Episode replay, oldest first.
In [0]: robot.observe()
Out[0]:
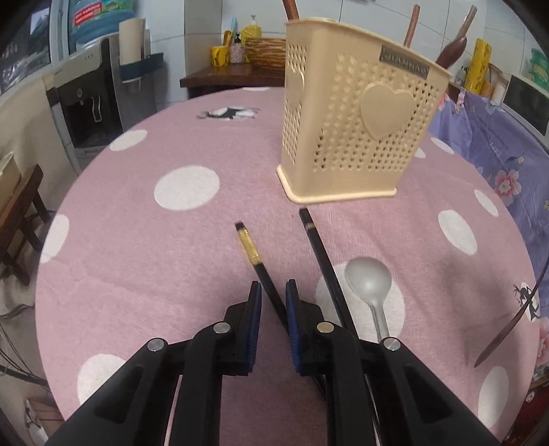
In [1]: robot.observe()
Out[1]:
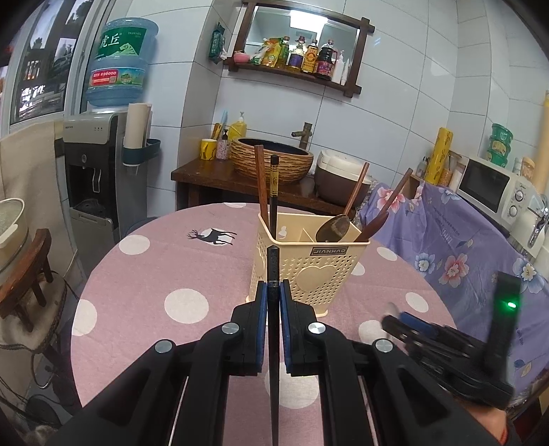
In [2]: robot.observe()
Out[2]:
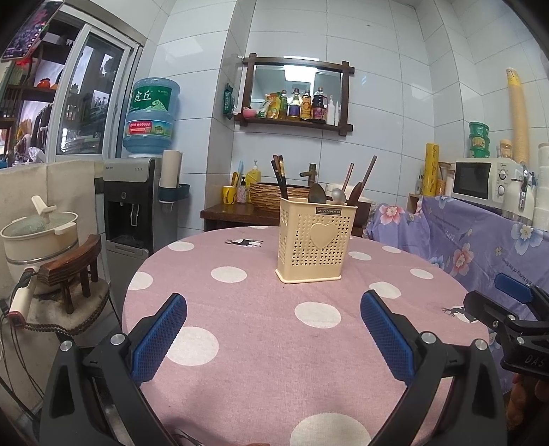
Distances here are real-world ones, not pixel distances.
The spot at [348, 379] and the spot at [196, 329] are 7.6 inches apart.
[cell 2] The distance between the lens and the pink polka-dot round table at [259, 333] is 10.0 inches.
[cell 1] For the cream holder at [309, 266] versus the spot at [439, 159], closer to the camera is the cream holder at [309, 266].
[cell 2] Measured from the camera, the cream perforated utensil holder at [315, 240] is 15.3 inches away.
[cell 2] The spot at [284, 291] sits 14.5 inches from the camera.
